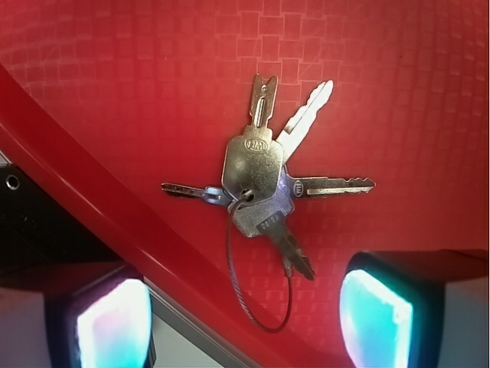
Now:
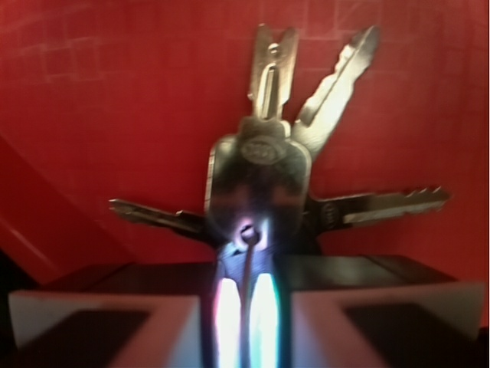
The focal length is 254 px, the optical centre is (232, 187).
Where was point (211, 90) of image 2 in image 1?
[226, 113]
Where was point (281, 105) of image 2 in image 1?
[267, 119]
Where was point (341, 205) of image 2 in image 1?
[305, 182]
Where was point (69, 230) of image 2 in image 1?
[123, 206]
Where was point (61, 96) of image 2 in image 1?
[126, 113]
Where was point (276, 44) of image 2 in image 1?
[265, 85]
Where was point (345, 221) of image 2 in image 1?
[308, 193]
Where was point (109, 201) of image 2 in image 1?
[154, 184]
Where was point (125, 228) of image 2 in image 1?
[162, 204]
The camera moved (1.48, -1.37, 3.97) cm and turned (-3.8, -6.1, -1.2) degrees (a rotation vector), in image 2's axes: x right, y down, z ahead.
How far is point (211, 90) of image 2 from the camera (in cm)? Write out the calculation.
In image 1: (226, 113)
Lens distortion: small
With the camera's turn undone = (226, 113) rotated by (3.8, 6.1, 1.2) degrees = (255, 94)
Disparity in x = 255 - 211 = 44 px
Pixels from centre = 255 - 232 = 23 px
Depth = (focal length * move right - pixels from centre * move ahead) / disparity = (254 * 1.48 - 23 * 3.97) / 44 = (375.92 - 91.31) / 44 = 284.61 / 44 = 6.5 cm
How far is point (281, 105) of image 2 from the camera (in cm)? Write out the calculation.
In image 1: (267, 119)
Lens distortion: small
With the camera's turn undone = (267, 119) rotated by (3.8, 6.1, 1.2) degrees = (298, 100)
Disparity in x = 298 - 281 = 17 px
Pixels from centre = 298 - 232 = 66 px
Depth = (focal length * move right - pixels from centre * move ahead) / disparity = (254 * 1.48 - 66 * 3.97) / 17 = (375.92 - 262.02) / 17 = 113.9 / 17 = 6.7 cm
